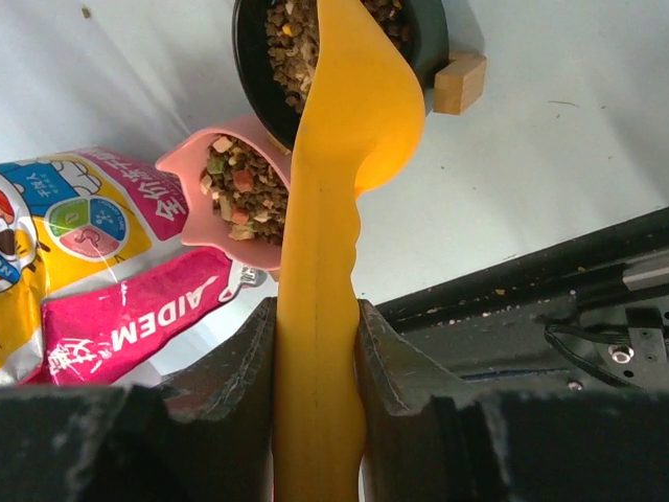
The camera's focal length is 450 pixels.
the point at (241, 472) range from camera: 6.6 centimeters
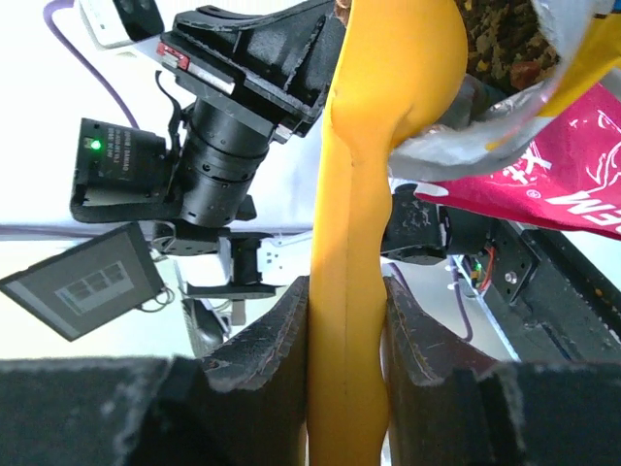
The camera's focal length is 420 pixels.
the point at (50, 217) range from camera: 76.7 centimeters
